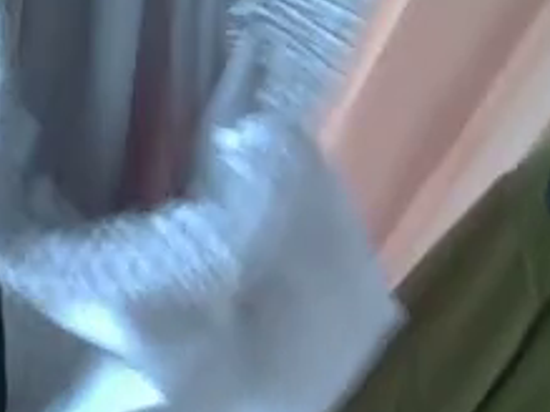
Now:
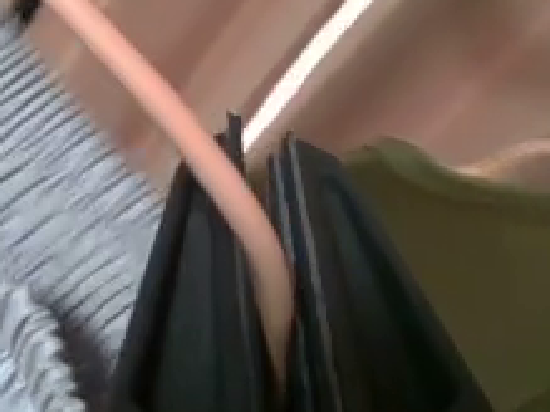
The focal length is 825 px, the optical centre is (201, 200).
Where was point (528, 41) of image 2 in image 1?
out of view
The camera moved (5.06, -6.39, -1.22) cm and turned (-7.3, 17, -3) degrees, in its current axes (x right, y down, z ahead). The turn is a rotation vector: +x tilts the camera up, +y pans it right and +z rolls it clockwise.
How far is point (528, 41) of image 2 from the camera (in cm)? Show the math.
In image 1: out of view, so can't triangulate
Estimated depth ~ 62.6 cm
